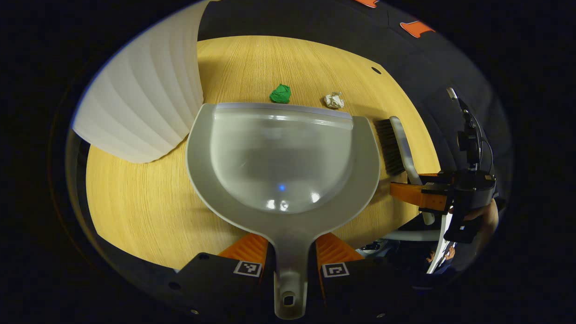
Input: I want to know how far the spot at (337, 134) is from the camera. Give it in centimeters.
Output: I'd say 17.0 centimeters.
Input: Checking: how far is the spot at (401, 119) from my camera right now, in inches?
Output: I'd estimate 12.9 inches.
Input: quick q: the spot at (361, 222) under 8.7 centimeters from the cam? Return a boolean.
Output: false
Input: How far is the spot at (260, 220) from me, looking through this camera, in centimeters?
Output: Maybe 12.1 centimeters.
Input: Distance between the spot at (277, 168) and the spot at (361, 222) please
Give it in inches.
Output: About 6.9 inches.
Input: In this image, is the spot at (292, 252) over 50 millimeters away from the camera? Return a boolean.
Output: true
